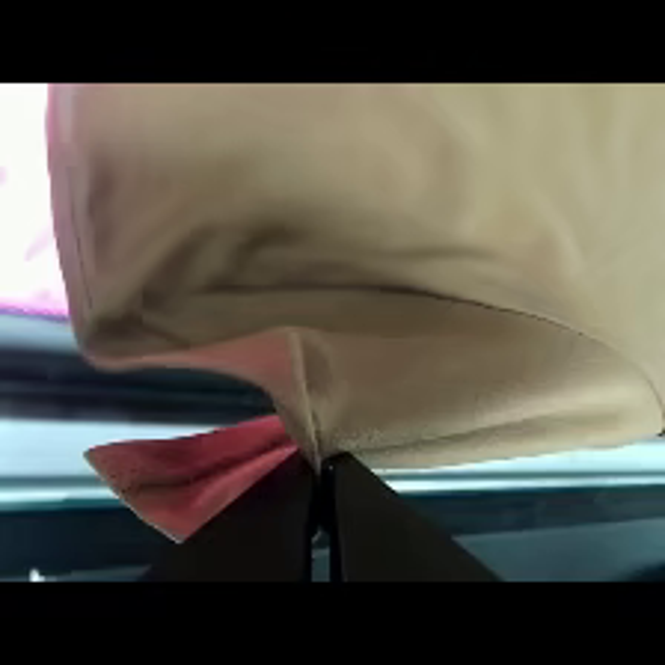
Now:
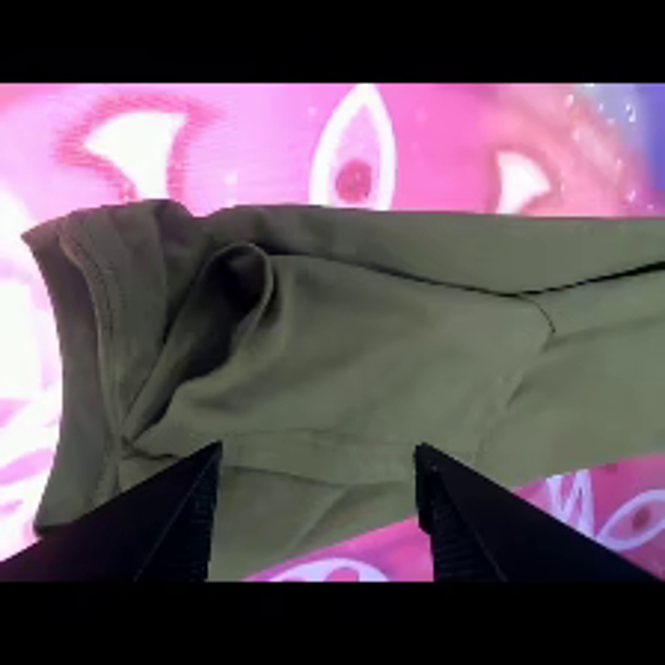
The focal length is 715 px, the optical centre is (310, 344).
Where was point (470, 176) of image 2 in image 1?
out of view
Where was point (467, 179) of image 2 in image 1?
out of view
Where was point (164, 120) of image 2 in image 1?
out of view
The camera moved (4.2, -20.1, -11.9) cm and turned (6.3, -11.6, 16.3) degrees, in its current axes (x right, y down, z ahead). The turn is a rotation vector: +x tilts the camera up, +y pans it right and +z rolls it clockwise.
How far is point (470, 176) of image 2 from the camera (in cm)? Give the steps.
Match in image 1: out of view, so can't triangulate
Depth by eye ≈ 35.0 cm
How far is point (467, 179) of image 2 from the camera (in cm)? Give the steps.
Match in image 1: out of view, so can't triangulate
Depth by eye ≈ 34.9 cm
